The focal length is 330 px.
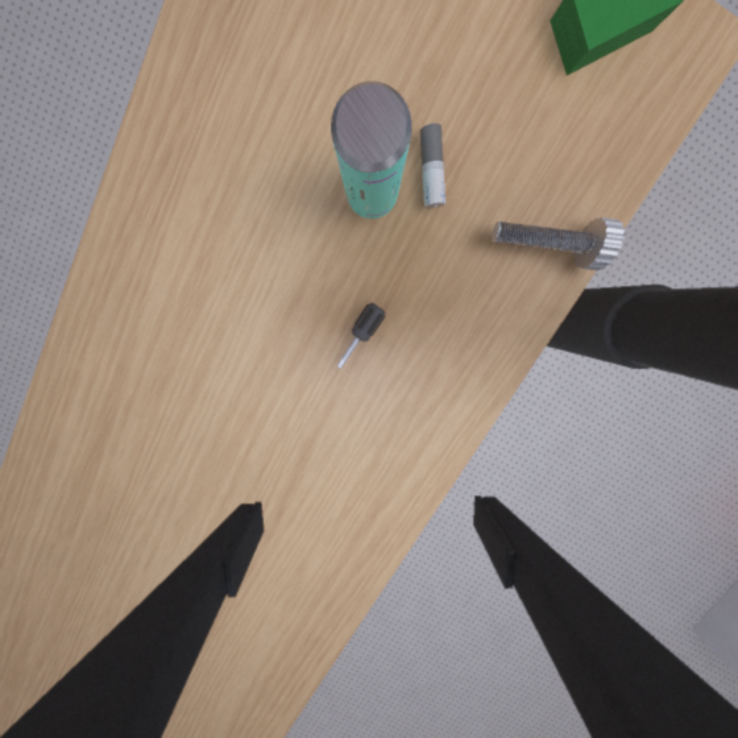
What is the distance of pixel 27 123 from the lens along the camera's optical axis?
104.9cm

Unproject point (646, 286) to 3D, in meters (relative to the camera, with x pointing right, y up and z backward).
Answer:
(0.286, 0.085, -0.338)

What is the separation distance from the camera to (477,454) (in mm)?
1251

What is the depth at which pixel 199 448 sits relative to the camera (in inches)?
15.81

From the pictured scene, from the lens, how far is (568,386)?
1.19 metres

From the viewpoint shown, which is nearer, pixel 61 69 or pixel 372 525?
pixel 372 525

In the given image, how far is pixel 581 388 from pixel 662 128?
3.414 ft

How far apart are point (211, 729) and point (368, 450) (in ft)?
1.67

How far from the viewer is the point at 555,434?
48.46 inches

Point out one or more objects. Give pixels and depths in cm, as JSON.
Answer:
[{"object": "can", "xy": [372, 145], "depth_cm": 21.2}, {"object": "block", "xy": [604, 27], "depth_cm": 28.2}, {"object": "screwdriver", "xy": [364, 328], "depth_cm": 34.7}, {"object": "bolt", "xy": [588, 243], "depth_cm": 31.9}, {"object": "battery", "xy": [432, 165], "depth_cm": 31.7}]

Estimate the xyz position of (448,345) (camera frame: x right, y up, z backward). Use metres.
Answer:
(0.090, 0.026, -0.372)

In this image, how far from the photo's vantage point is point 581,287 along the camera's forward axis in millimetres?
357

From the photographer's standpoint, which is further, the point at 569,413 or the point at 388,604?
the point at 388,604

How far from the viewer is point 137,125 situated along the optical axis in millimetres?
332

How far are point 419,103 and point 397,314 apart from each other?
8.13 inches

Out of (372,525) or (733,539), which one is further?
(733,539)

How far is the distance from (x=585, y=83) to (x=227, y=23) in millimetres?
350

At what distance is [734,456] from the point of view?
1238 mm
